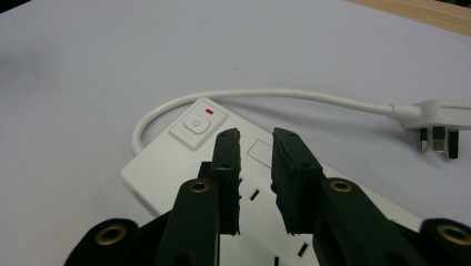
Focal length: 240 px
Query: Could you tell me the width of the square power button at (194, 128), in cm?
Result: 3.7 centimeters, roughly.
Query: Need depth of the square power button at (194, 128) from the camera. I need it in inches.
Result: That's 6.8 inches.
